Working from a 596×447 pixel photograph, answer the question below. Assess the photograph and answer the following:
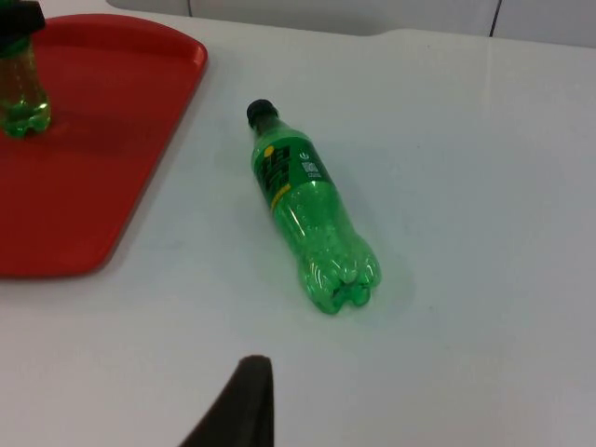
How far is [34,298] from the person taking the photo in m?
0.467

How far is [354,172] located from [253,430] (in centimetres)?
49.1

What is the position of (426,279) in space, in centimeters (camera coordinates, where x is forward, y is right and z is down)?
(47.7, 10.8, 3.4)

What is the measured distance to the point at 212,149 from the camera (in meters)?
0.585

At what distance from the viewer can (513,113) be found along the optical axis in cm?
62.0

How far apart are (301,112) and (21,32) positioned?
0.910ft

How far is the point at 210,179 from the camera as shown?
0.557 meters

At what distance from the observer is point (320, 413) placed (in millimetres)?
403

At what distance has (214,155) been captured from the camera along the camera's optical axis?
0.579 meters

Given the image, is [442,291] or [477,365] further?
[442,291]

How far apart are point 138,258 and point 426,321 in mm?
249

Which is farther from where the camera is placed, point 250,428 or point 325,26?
point 325,26

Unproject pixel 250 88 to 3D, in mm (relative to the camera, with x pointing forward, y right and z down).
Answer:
(653, -53, -175)

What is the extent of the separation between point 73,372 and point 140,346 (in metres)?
0.050

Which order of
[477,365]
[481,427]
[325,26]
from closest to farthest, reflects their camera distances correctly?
1. [481,427]
2. [477,365]
3. [325,26]

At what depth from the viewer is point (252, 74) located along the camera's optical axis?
66.9cm

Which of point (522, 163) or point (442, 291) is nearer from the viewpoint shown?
point (442, 291)

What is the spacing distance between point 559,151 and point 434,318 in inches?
9.93

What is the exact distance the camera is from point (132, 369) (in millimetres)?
425

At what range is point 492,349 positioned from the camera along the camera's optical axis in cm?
43.4

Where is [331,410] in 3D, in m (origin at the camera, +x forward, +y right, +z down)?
(0.404, 0.024, 0.121)

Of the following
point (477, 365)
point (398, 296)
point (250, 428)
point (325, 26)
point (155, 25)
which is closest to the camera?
point (250, 428)

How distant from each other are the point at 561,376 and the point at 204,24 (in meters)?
0.590
